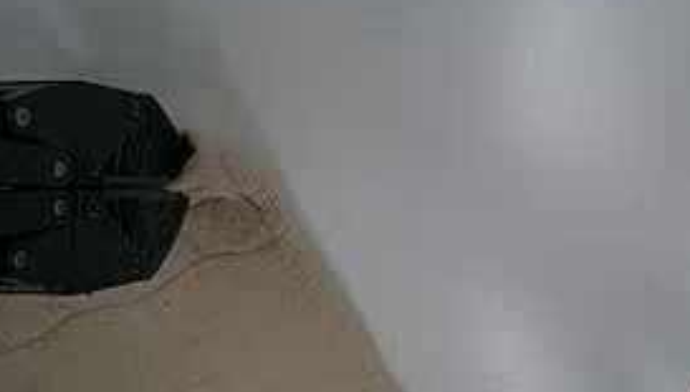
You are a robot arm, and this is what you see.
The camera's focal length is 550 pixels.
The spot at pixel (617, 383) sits 54.5 cm from the camera.
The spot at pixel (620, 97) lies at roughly 27.6 cm from the camera.
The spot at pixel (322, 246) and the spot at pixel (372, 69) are 9.5 cm apart.
